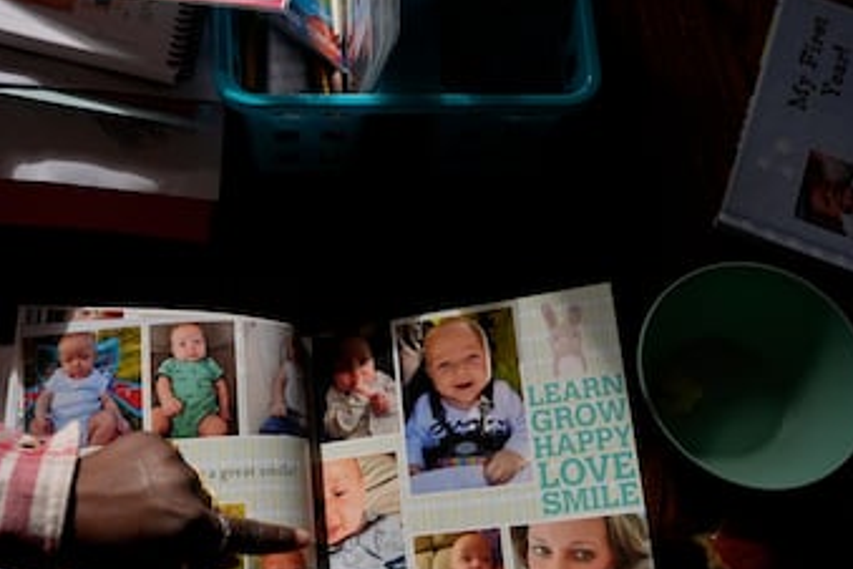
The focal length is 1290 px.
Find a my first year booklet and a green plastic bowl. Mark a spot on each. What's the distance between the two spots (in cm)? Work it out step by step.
My first year booklet: at (353, 464), depth ≈ 72.6 cm
Green plastic bowl: at (756, 376), depth ≈ 75.1 cm
Gap across the image ≈ 23.9 cm
Depth gap = 75.1 - 72.6 = 2.5 cm
Total distance = sqrt(gap across the image^2 + depth gap^2) = sqrt(23.9^2 + 2.5^2) = 24.0 cm
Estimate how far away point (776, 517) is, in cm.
74.7
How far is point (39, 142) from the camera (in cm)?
70.2
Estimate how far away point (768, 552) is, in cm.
74.1
